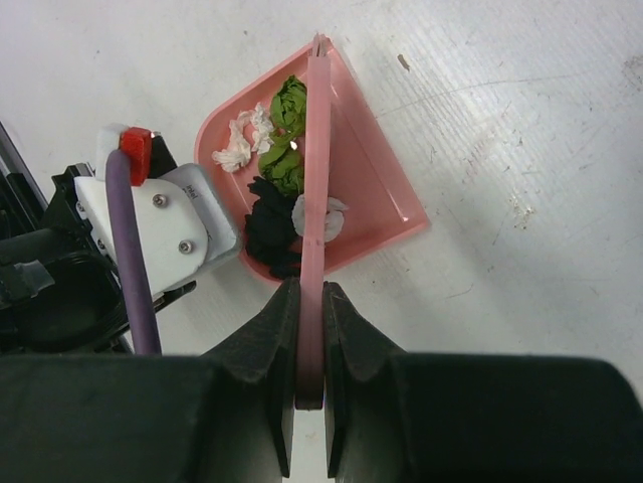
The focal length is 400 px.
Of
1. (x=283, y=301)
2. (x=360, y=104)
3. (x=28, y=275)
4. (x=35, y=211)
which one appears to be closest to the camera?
(x=283, y=301)

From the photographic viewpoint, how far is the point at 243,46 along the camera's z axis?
0.30m

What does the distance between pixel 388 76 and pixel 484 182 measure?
9.4 centimetres

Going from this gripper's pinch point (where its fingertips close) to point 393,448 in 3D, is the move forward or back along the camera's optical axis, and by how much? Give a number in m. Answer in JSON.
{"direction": "back", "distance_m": 0.114}

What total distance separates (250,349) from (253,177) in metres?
0.23

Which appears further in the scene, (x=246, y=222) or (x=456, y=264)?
(x=246, y=222)

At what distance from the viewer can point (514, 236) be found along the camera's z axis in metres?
0.25

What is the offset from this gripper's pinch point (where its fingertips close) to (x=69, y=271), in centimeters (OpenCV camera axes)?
(-11.6, -0.4, 3.7)

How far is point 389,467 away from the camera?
37 mm

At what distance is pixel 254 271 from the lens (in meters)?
0.29

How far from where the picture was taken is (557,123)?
0.23 m

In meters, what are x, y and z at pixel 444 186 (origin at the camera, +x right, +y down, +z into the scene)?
(0.082, -0.035, 0.259)

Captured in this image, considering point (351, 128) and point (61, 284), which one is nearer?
point (61, 284)

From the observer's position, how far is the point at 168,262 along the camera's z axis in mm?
150

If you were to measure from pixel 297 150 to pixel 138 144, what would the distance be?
15.3 cm

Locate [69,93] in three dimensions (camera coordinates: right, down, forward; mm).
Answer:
(-235, -138, 369)

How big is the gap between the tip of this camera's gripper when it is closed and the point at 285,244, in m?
0.14

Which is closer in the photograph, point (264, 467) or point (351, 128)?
point (264, 467)

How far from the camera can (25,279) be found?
173 mm

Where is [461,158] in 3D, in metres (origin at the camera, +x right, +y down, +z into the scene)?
(0.091, -0.052, 0.253)

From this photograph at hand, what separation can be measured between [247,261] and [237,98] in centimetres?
11.8

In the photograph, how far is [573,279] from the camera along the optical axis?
0.784 ft

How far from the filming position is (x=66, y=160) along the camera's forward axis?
1.252 feet

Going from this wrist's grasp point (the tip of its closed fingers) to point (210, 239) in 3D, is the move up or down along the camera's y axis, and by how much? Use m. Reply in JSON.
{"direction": "up", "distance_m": 0.019}

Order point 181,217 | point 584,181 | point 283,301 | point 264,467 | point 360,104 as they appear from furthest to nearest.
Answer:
point 360,104, point 584,181, point 181,217, point 283,301, point 264,467

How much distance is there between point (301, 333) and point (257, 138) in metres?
0.21

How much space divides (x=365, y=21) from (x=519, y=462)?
0.29 m
